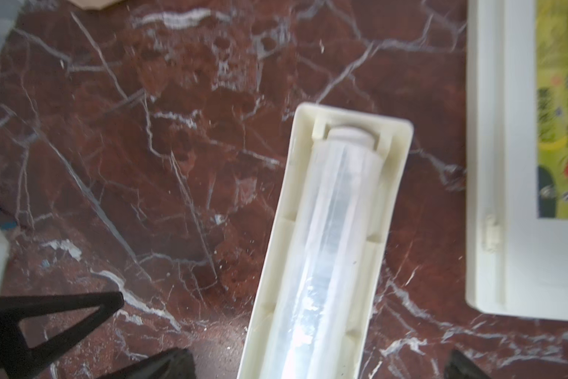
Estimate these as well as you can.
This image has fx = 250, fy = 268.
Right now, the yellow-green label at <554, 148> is 0.239 metres from the gripper tips.
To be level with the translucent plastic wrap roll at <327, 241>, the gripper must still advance 0.093 metres.
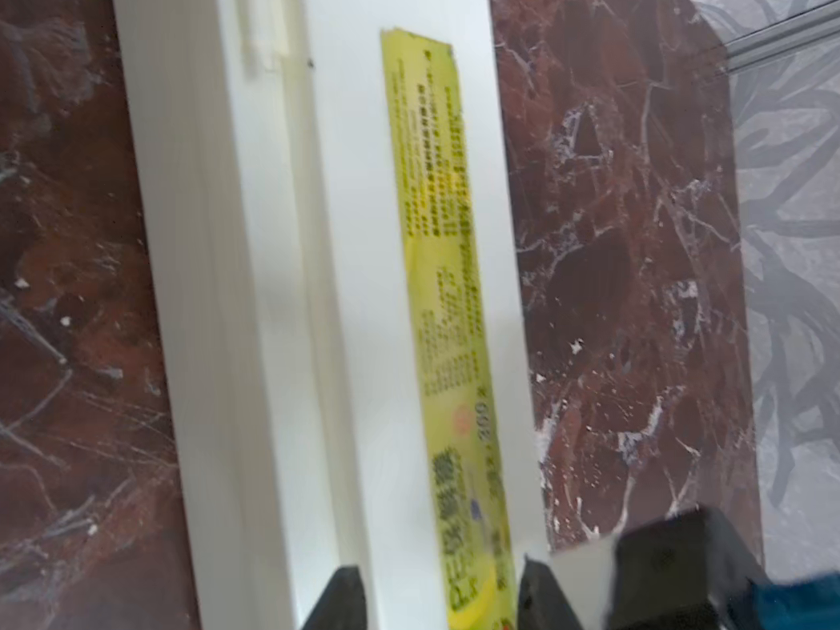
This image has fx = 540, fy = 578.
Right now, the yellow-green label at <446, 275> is 0.085 metres from the gripper tips.
